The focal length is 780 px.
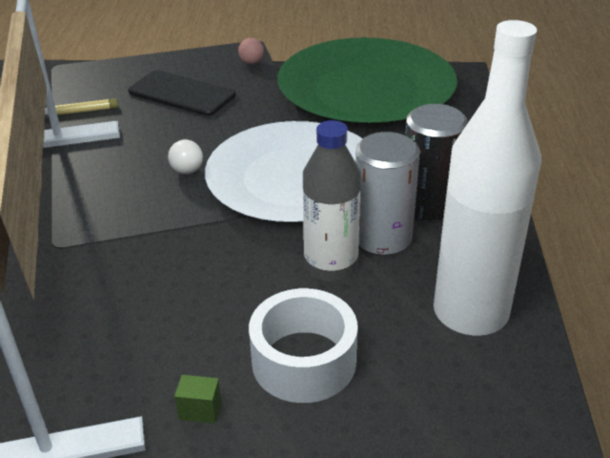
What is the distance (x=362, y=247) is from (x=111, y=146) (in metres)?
0.389

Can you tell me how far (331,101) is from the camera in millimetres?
1117

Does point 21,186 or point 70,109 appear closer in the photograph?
point 21,186

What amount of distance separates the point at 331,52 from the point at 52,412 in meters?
0.727

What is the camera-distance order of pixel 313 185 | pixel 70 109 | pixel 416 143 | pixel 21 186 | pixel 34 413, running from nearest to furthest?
pixel 34 413
pixel 21 186
pixel 313 185
pixel 416 143
pixel 70 109

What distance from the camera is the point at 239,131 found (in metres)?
1.064

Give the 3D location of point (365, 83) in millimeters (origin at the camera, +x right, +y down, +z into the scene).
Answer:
(90, -215, 1158)

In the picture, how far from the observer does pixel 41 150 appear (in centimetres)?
81.1

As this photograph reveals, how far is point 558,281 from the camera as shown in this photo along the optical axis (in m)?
1.724

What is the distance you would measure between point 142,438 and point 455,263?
318mm

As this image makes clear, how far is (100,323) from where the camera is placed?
0.784 metres

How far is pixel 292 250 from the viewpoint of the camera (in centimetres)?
86.8

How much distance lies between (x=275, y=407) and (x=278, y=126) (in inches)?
17.83

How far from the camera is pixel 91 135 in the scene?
3.418ft

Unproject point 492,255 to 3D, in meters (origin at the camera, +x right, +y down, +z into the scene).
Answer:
(0.167, 0.023, 0.699)

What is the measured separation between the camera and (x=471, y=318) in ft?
2.460

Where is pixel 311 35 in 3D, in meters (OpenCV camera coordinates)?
(0.022, -0.673, 2.726)

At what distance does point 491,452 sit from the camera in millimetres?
658

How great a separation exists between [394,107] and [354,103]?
5.7 cm

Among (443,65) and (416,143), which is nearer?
(416,143)

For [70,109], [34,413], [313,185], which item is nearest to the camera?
[34,413]

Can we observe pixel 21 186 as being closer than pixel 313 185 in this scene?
Yes

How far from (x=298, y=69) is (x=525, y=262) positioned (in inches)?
19.44
